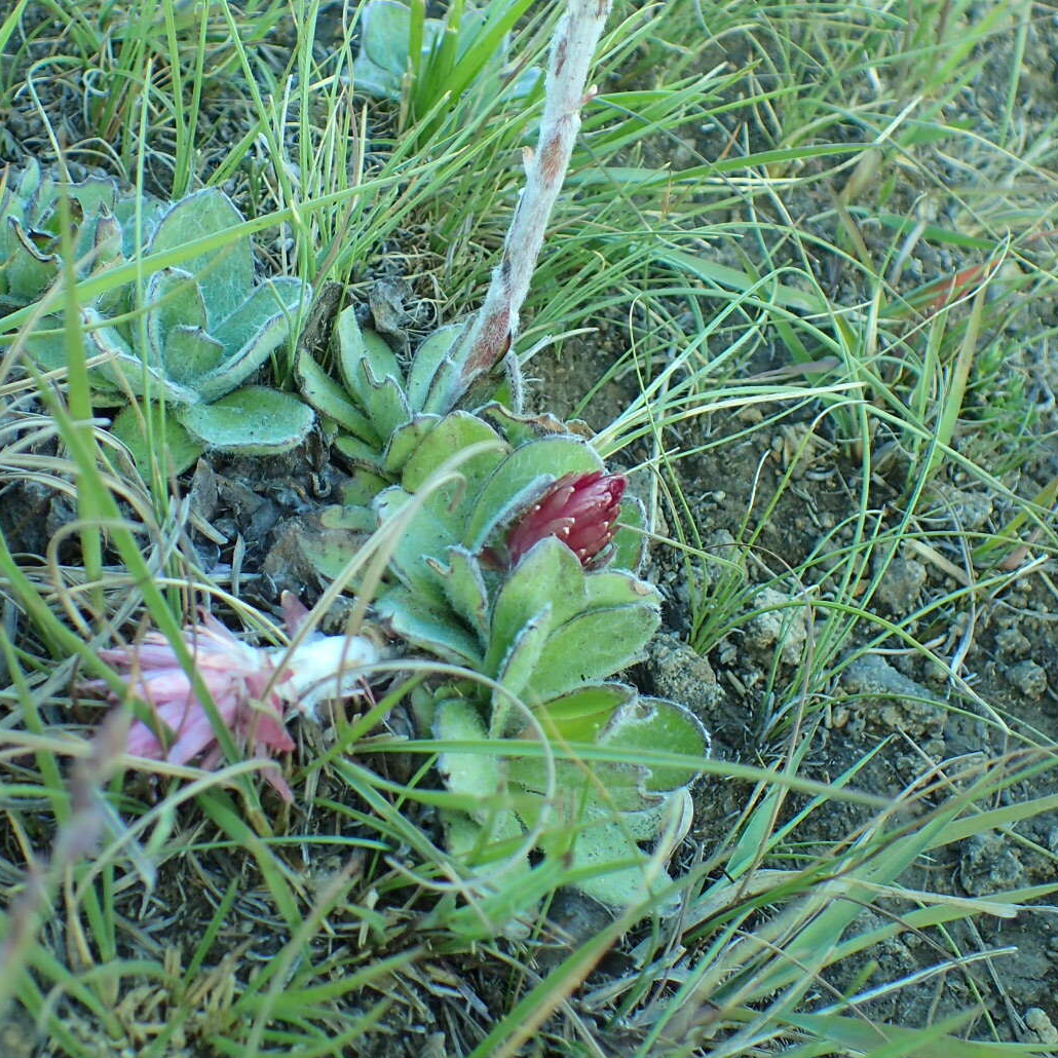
### Measure the dried flower head located at x=235, y=692 for me, longest side. (Unit: inches) Number only.
1.9

### How much jaw opening does the dried flower head located at x=235, y=692 require? (Unit: inches) Number only.
1.3

### Please tell me the depth of the flowering stem located at x=553, y=128 as seen from the camera. (Unit: inches) Number only.
13.6

